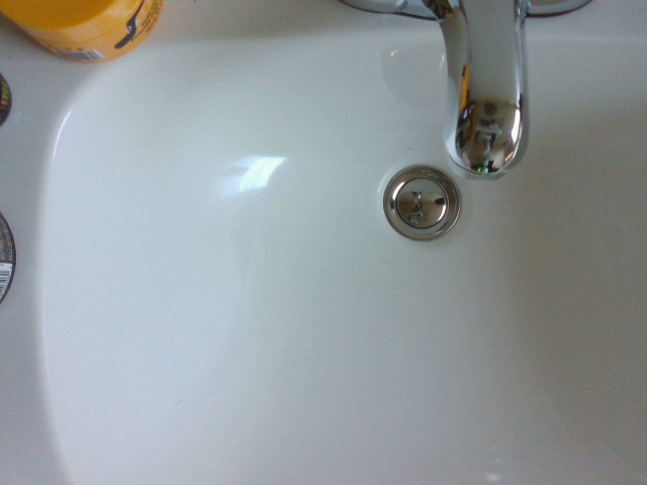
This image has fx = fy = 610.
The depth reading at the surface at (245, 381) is 35.3 cm.
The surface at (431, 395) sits 34.9 cm from the camera.
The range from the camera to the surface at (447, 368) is 35.0 cm.
